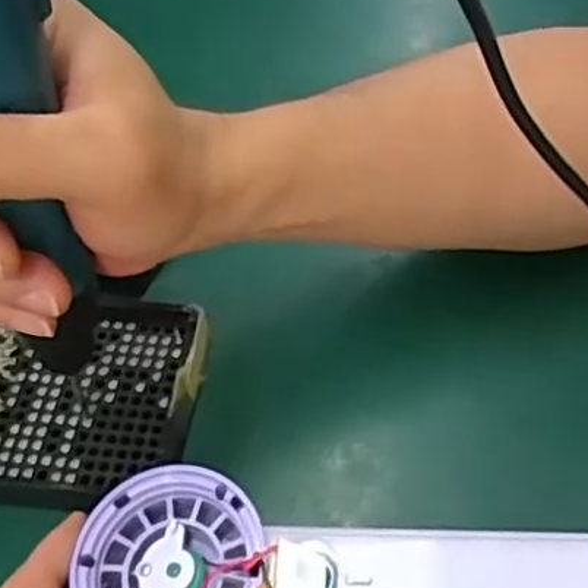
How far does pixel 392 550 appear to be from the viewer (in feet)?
0.95

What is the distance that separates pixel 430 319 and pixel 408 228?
129mm

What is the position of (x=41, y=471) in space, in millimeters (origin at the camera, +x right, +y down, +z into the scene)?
(-102, 71, 343)

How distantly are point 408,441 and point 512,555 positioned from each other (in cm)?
8.1

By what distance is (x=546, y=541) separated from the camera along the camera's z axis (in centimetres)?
28.9

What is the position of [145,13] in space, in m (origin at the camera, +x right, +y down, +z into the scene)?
(-0.118, -0.222, 0.628)

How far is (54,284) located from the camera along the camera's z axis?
0.798 ft

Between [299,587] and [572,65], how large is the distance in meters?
0.23

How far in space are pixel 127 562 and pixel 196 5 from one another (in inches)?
17.82

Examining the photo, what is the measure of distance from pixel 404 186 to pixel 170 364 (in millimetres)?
134

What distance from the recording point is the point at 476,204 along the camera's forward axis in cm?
33.1

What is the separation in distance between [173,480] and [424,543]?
89mm

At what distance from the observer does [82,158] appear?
0.680 feet

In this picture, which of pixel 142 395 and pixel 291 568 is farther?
pixel 142 395

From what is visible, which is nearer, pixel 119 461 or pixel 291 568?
pixel 291 568

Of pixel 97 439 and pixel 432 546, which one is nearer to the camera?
pixel 432 546

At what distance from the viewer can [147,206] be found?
23.1cm

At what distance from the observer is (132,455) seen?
1.130ft

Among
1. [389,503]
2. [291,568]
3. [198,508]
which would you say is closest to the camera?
[291,568]

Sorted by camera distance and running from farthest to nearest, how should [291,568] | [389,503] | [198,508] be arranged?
[389,503] → [198,508] → [291,568]

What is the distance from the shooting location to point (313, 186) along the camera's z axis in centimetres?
28.9

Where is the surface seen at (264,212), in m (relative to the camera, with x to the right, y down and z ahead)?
(-0.010, -0.029, 0.284)

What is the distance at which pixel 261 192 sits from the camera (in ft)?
0.91
